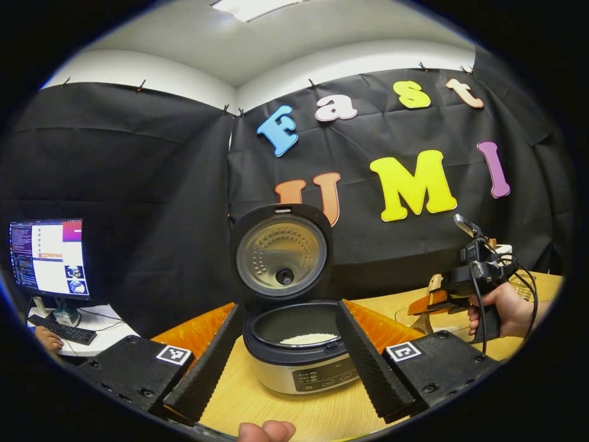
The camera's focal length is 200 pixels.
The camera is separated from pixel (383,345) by 7.3 centimeters.
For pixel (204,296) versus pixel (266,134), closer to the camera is pixel (204,296).
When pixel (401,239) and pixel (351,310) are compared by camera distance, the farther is pixel (401,239).
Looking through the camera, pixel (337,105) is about 82.9 centimeters away.
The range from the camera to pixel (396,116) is 68.9 centimeters.
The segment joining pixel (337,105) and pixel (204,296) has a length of 126.4 centimeters.
